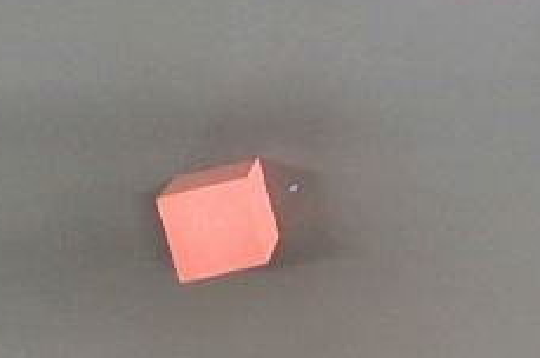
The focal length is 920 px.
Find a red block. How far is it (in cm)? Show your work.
Location: (215, 213)
Edges: (166, 233), (272, 209)
Size in the image = sqrt((272 - 166)^2 + (233 - 209)^2) = 109 px
Actual size ≈ 7.0 cm
Depth = focal length * actual size / size in the image = 920 * 7.0 / 109 = 59.1 cm
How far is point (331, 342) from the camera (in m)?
0.673
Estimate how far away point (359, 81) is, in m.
0.633
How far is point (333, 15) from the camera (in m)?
0.624
